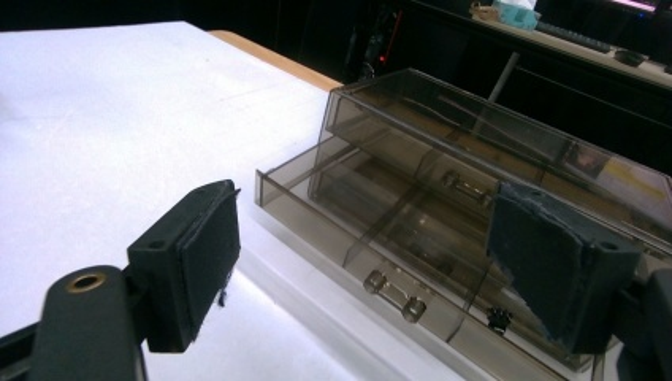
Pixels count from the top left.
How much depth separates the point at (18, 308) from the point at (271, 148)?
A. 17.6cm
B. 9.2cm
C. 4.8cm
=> A.
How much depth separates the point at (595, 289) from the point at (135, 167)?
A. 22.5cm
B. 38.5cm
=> A.
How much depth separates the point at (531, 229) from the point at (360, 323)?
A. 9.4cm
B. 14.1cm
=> B.
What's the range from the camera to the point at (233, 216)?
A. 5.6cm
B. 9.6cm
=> B.
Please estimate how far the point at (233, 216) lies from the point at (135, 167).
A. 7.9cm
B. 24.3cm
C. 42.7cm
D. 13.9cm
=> B.
